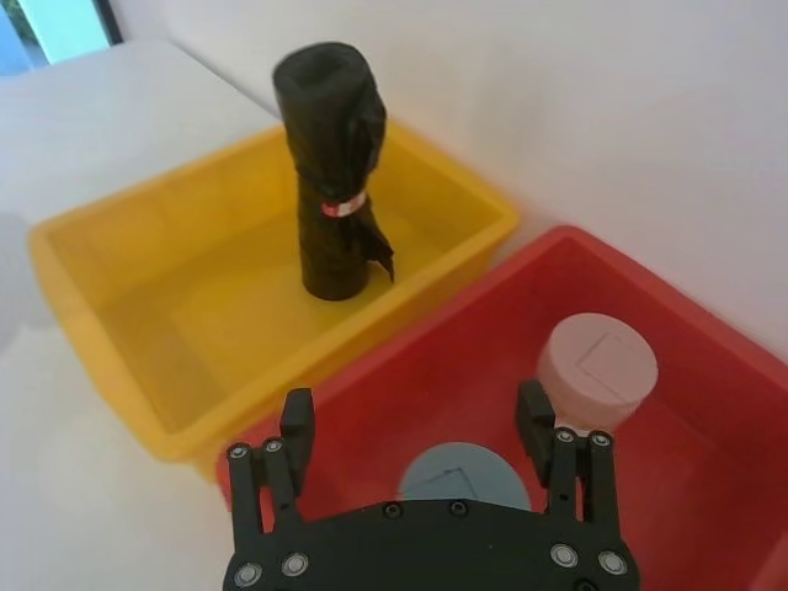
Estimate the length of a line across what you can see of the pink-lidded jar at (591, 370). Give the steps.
Actual size ~ 4.9 cm
Edges: (553, 332), (633, 412)
Size in the image = sqrt((633 - 553)**2 + (412 - 332)**2) = 113 px
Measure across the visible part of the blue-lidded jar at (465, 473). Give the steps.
Actual size ~ 4.3 cm
Edges: (408, 468), (520, 478)
Size in the image = sqrt((520 - 408)**2 + (478 - 468)**2) = 112 px
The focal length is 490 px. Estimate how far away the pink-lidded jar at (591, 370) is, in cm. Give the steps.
Depth = focal length * actual size / size in the image = 490 * 4.9 / 113 = 21.2 cm
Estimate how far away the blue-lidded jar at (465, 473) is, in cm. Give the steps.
Depth = focal length * actual size / size in the image = 490 * 4.3 / 112 = 18.8 cm
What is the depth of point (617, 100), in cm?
24.2
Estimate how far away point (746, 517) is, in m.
0.232
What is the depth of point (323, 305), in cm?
33.1
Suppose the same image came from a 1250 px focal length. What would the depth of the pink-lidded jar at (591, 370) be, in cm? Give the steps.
Depth = focal length * actual size / size in the image = 1250 * 4.9 / 113 = 54.2 cm
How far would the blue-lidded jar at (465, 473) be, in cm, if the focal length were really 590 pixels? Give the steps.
Depth = focal length * actual size / size in the image = 590 * 4.3 / 112 = 22.7 cm
